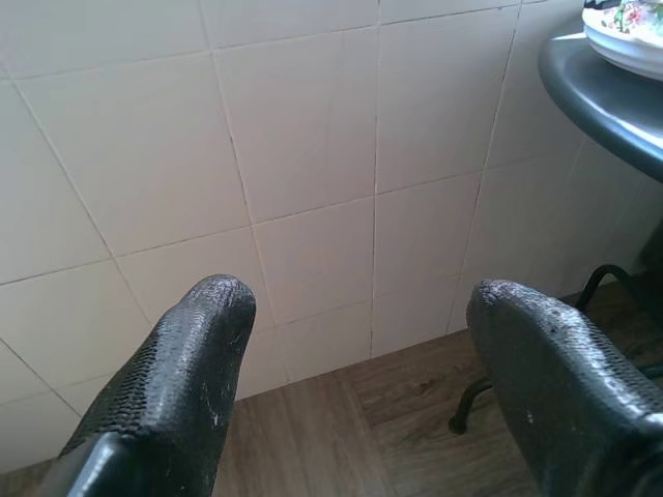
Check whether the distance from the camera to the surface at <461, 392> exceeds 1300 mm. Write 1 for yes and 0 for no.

0

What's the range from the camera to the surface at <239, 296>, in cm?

Estimated at 9 cm.

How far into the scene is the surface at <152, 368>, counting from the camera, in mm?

About 62 mm.

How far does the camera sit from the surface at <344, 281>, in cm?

Close to 77 cm.

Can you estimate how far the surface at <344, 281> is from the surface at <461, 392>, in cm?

Best guess: 38 cm.

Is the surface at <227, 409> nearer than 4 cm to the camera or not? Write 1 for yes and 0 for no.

0

